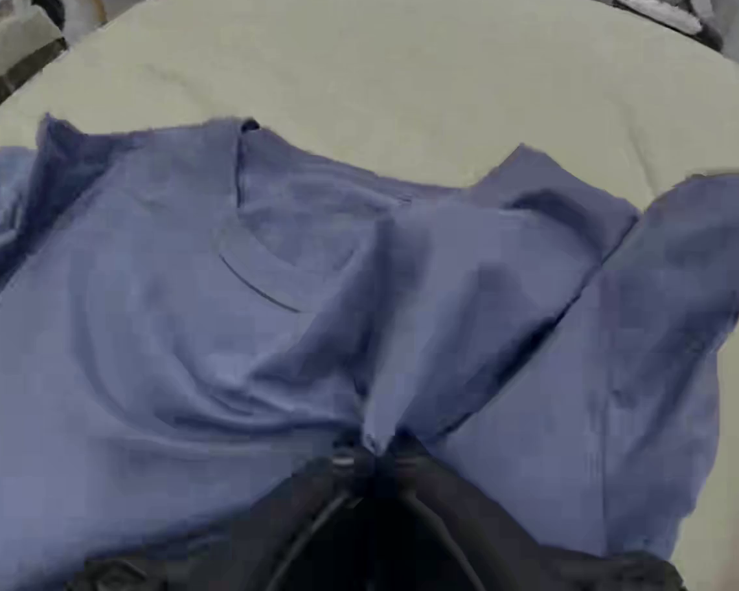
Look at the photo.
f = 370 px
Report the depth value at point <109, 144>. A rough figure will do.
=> 23 cm
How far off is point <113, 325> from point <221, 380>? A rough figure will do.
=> 8 cm
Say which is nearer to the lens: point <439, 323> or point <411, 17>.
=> point <439, 323>
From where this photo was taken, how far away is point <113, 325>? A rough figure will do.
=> 16 cm
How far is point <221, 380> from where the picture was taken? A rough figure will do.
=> 15 cm
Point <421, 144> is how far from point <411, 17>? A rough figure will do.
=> 26 cm
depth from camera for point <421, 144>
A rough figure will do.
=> 20 cm
